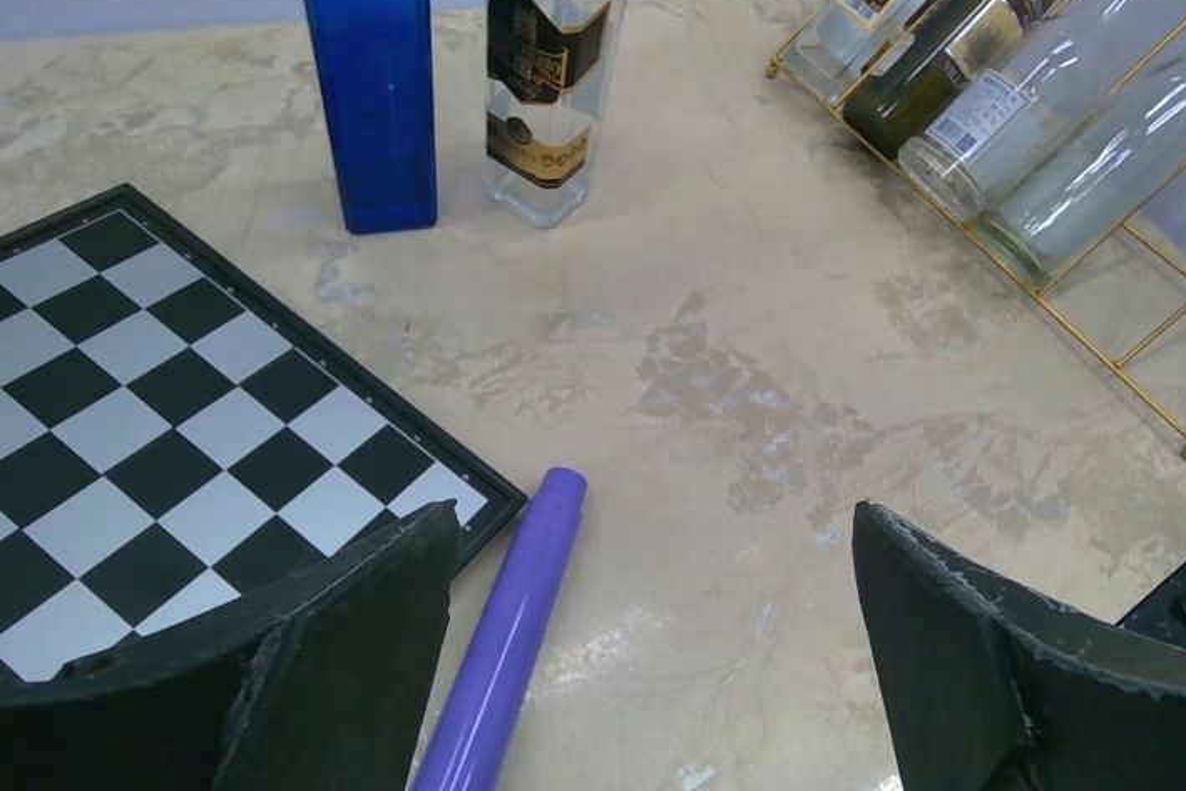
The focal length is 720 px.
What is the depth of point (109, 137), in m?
0.468
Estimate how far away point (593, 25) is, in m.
0.402
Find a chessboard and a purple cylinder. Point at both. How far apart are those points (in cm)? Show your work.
Chessboard: pixel (124, 423), depth ≈ 35.2 cm
Purple cylinder: pixel (507, 639), depth ≈ 33.4 cm
Gap in the image plane ≈ 22.0 cm
Depth gap = 35.2 - 33.4 = 1.8 cm
Distance = √(gap in the image plane² + depth gap²) = √(22.0² + 1.8²) = 22.1 cm
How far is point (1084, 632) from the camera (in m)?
0.081
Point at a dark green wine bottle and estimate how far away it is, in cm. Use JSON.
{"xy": [919, 64], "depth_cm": 60.6}
